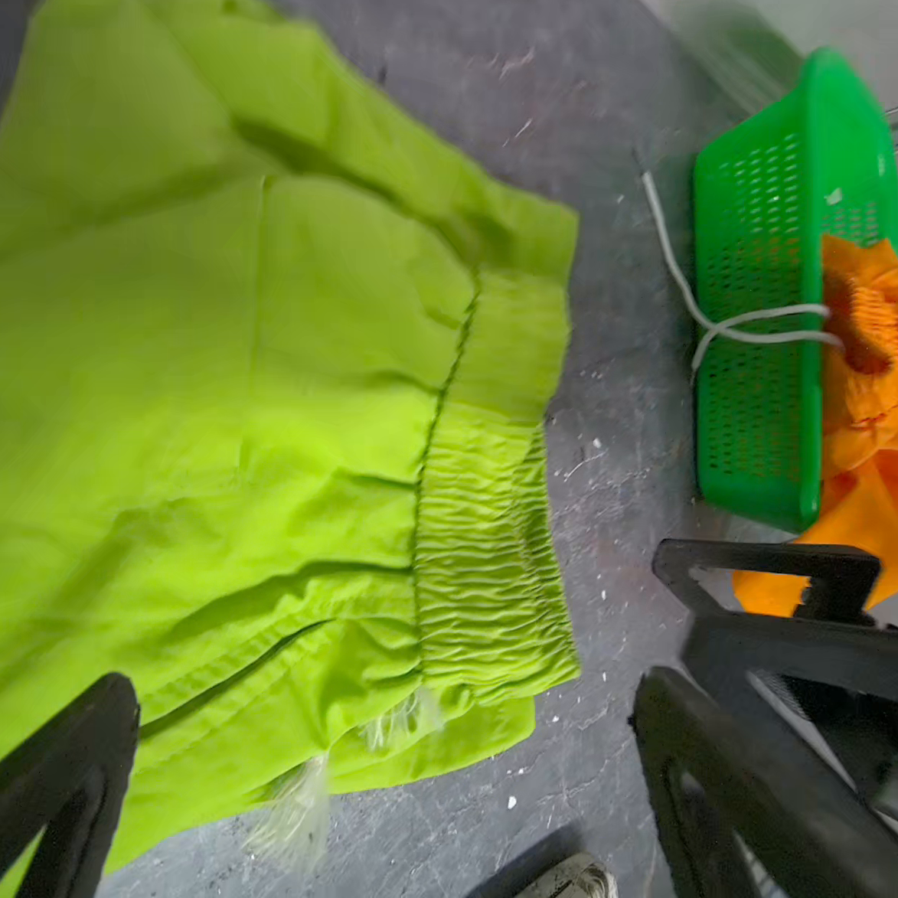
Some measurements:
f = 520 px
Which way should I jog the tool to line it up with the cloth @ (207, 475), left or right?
left

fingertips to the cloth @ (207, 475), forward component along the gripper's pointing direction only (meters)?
0.085 meters

